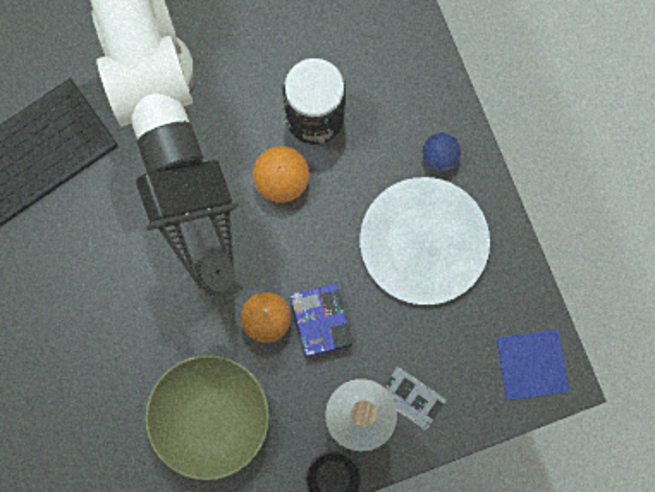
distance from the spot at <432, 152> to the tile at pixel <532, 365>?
0.34 meters
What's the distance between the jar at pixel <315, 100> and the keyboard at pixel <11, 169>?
0.48 meters
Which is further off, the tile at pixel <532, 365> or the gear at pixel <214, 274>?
the tile
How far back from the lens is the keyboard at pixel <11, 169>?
1.56 meters
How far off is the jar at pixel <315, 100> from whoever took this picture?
1.45 meters
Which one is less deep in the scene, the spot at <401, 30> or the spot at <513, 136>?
the spot at <401, 30>
